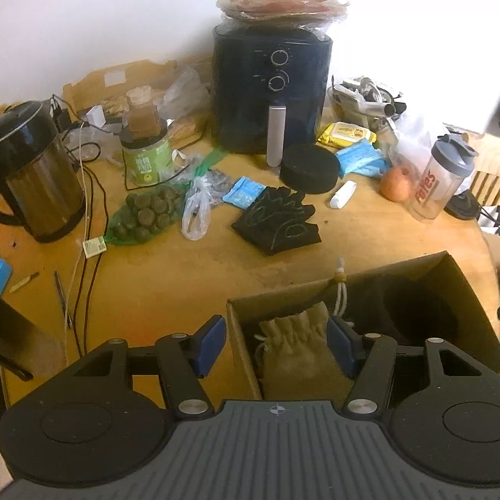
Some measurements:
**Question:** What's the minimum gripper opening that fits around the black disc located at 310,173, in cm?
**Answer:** 12.4

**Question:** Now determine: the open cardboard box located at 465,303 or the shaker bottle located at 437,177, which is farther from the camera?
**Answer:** shaker bottle

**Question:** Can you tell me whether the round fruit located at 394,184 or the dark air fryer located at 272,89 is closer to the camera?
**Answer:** dark air fryer

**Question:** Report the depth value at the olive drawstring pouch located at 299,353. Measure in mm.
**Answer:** 240

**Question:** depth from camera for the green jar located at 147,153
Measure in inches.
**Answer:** 18.8

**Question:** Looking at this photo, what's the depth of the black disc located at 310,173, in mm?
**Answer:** 542

